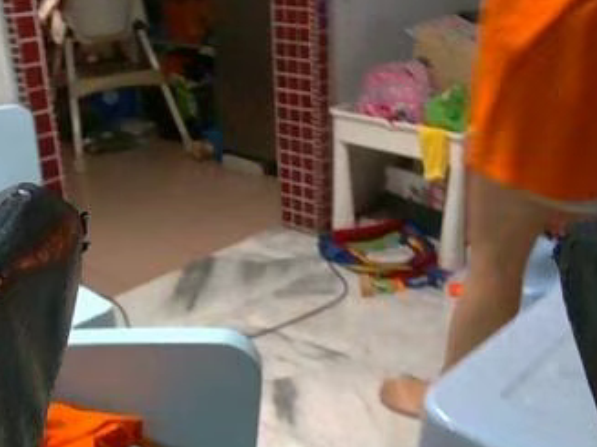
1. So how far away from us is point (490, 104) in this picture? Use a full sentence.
From the viewpoint of this photo, point (490, 104) is 44.3 inches away.
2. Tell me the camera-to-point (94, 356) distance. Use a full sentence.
From the viewpoint of this photo, point (94, 356) is 23.3 inches away.
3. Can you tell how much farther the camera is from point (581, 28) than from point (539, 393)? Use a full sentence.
Subtracting the depth of point (539, 393) from that of point (581, 28) gives 26.5 inches.
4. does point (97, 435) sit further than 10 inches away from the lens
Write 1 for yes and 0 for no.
1
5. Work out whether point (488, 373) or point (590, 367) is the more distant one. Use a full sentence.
Out of point (488, 373) and point (590, 367), the one further from the camera is point (488, 373).
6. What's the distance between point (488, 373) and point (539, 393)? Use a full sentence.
The 3D distance between point (488, 373) and point (539, 393) comes to 0.9 inches.
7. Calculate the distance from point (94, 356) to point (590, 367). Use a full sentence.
Between point (94, 356) and point (590, 367), the distance is 21.3 inches.
